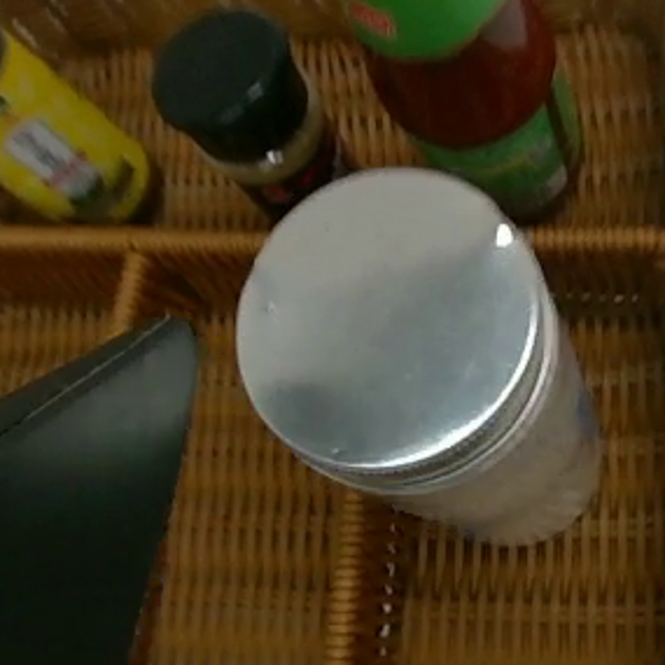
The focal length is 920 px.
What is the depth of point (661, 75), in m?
0.33
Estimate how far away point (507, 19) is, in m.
0.22
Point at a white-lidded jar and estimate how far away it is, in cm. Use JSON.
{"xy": [404, 355], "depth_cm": 16.3}
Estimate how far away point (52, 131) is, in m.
0.30
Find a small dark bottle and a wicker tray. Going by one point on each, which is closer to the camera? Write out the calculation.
Small dark bottle: pixel (234, 89), depth ≈ 24.6 cm
Wicker tray: pixel (540, 654), depth ≈ 27.4 cm
Compare the depths: 24.6 < 27.4
Answer: small dark bottle
